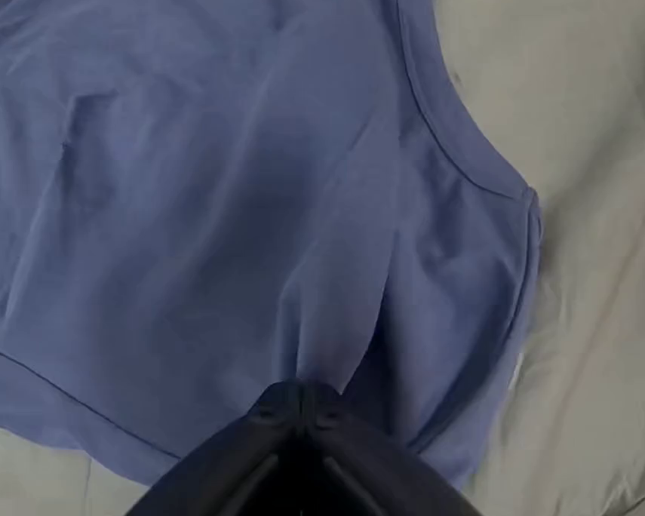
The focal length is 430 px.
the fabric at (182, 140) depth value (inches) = 8.0
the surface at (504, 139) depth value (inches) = 6.2
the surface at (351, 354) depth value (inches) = 5.8
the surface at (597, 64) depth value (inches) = 6.2
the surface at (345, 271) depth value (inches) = 6.1
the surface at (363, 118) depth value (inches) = 7.0
